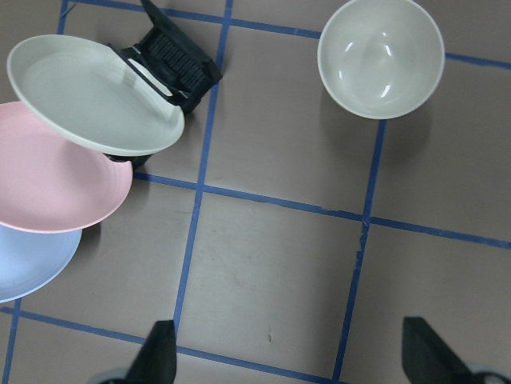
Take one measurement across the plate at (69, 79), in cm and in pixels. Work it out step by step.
Real span ~ 19.4 cm
Edges: (24, 40), (156, 152)
Span in the image = sqrt((156 - 24)**2 + (152 - 40)**2) = 173 px
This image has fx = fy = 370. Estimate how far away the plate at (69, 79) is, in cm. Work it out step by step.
Depth = focal length * real span / span in the image = 370 * 19.4 / 173 = 41.5 cm
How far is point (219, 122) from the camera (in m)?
0.531
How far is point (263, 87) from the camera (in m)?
0.526
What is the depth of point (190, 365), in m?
0.544
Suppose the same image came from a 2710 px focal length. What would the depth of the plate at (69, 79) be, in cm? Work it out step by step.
Depth = focal length * real span / span in the image = 2710 * 19.4 / 173 = 303.9 cm
